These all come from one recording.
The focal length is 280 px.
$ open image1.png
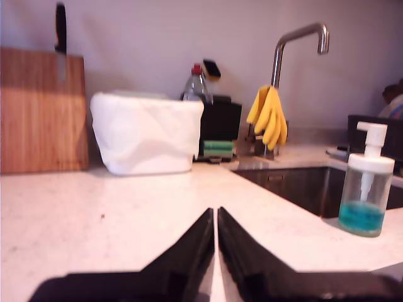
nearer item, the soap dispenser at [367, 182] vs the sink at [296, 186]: soap dispenser
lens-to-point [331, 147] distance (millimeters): 1272
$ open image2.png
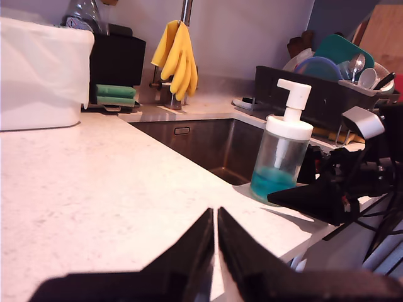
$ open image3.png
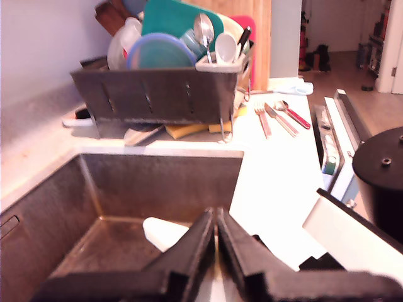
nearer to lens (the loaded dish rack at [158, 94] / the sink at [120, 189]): loaded dish rack
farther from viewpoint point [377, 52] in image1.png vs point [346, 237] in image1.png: point [377, 52] in image1.png
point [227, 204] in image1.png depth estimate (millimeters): 511
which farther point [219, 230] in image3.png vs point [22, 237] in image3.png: point [22, 237] in image3.png
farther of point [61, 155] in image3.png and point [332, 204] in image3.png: point [61, 155] in image3.png
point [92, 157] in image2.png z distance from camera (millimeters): 444
